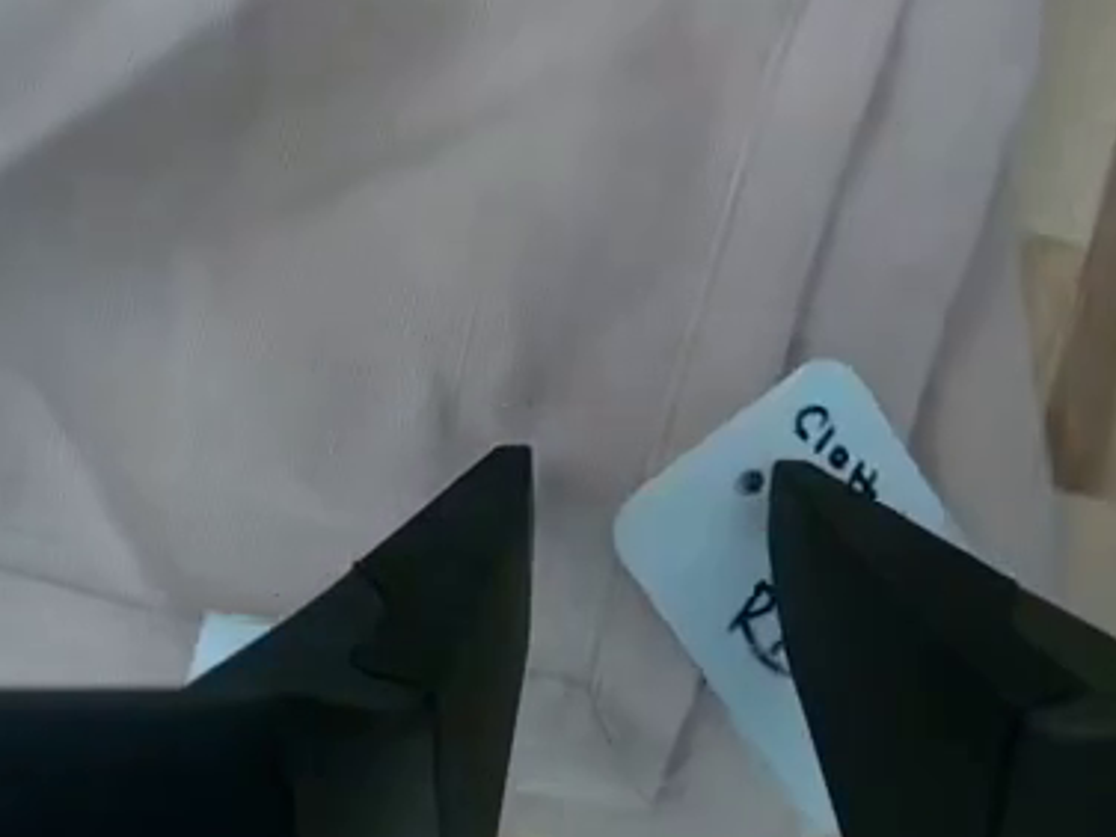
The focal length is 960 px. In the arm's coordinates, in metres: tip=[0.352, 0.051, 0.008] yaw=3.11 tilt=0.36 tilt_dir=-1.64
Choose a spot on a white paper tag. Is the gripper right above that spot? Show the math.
White paper tag: at (701, 535)
Spot straight below the gripper: (646, 470)
Offset right in the picture ≈ 0.007 m
Offset up in the picture ≈ -0.008 m
Picture right, in the arm's axes = (cos(yaw), sin(yaw)) = (cos(3.11), sin(3.11)) = (-1.000, 0.032)
Picture up, in the arm's axes = (-sin(yaw), cos(yaw)) = (-0.032, -1.000)
Move = offset right * picture right + offset up * picture up = 0.007 * (-1.000, 0.032) + (-0.008) * (-0.032, -1.000) = (-0.007, 0.008) m
New position = tip + move = (0.352, 0.051) + (-0.007, 0.008) = (0.345, 0.059) m
Length of the move = sqrt((-0.007)^2 + 0.008^2) = 0.011 m
Lined up (within 0.02 m)? 0.011 < 0.02, so yes
